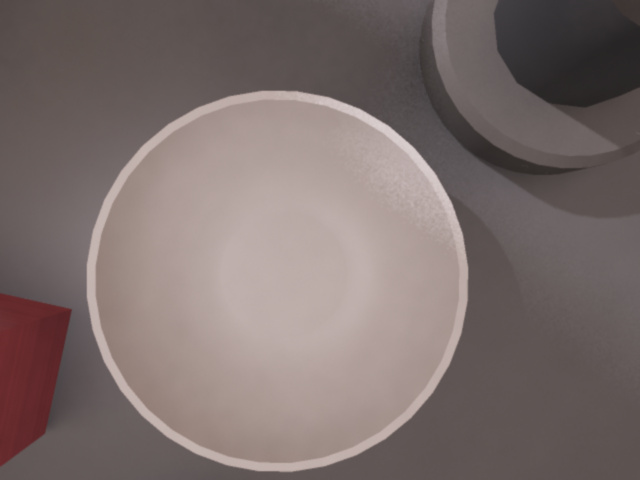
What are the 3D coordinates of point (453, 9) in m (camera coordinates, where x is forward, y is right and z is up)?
(0.208, 0.048, 0.083)

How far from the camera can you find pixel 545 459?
0.246 meters

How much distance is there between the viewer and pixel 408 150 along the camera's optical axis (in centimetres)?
20.3

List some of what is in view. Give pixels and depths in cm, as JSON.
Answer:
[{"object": "bowl", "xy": [277, 281], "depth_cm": 24.1}]

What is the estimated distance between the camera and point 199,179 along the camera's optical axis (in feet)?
0.751

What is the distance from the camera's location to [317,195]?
0.240 m

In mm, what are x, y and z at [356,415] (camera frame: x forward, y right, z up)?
(219, 14, -66)

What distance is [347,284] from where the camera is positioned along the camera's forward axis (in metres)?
0.241

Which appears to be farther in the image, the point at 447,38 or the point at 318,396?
the point at 318,396

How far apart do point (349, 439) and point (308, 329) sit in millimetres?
49

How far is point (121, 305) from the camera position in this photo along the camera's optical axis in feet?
0.710

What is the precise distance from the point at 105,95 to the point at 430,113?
0.136 meters

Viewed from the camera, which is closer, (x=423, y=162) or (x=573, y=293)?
(x=423, y=162)

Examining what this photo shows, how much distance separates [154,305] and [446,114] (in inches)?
5.40

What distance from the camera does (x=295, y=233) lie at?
0.241m

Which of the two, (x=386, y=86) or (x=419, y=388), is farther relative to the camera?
(x=386, y=86)

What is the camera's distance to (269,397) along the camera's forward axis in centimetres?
23.2
